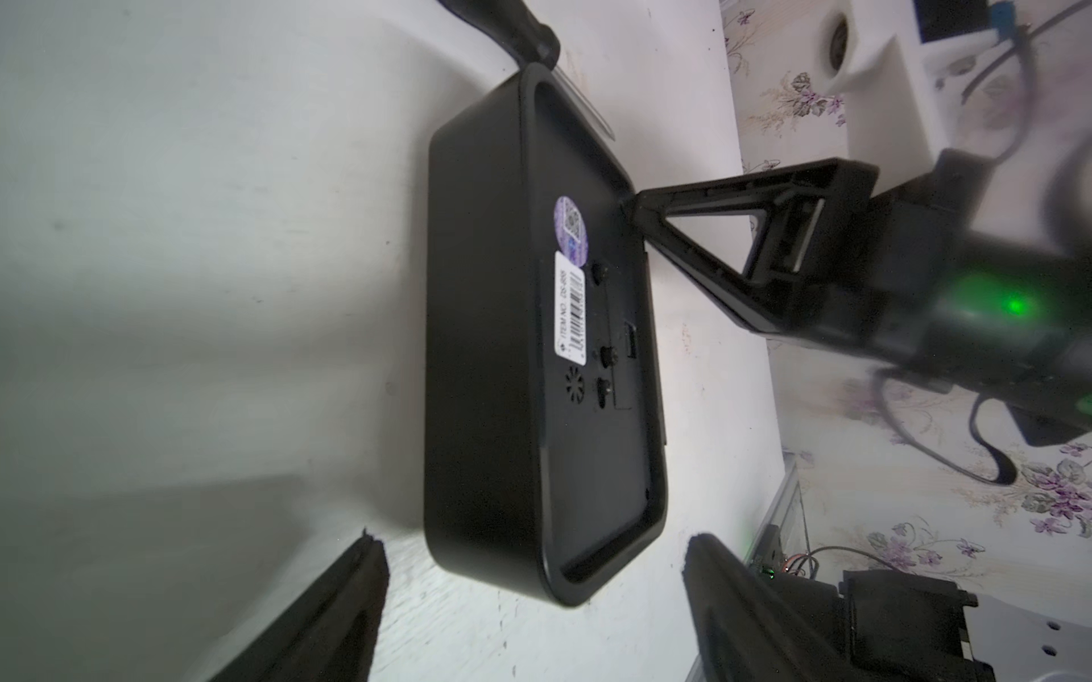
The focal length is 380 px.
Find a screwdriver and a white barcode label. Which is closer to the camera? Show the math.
Screwdriver: at (536, 46), depth ≈ 17.3 cm
White barcode label: at (570, 304), depth ≈ 12.3 cm
Comparison: 12.3 < 17.3
Answer: white barcode label
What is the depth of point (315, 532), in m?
0.10
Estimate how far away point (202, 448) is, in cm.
8.8
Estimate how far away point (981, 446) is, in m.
0.51
